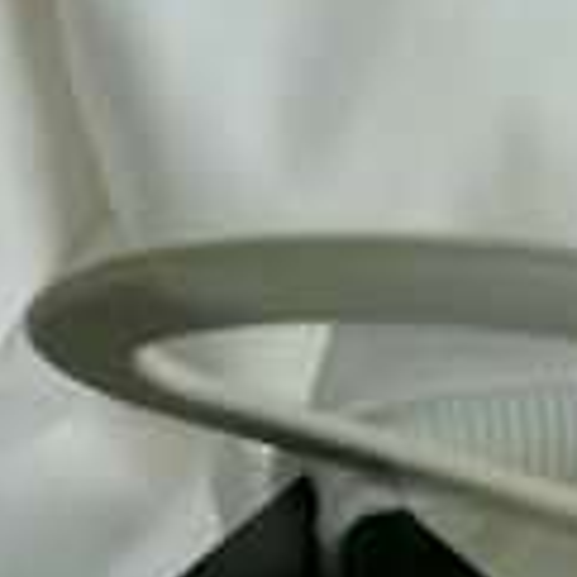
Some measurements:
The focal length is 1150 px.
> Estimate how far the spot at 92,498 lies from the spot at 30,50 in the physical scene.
I get 0.109 m.
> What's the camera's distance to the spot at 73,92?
Looks like 0.267 m.
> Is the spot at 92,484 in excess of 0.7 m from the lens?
No.
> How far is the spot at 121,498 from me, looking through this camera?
The camera is 0.287 m from the spot at 121,498.
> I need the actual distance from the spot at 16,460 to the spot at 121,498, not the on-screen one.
About 0.028 m, straight-line.
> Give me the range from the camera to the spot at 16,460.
I'd say 0.278 m.
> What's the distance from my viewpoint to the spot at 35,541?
0.280 m or so.
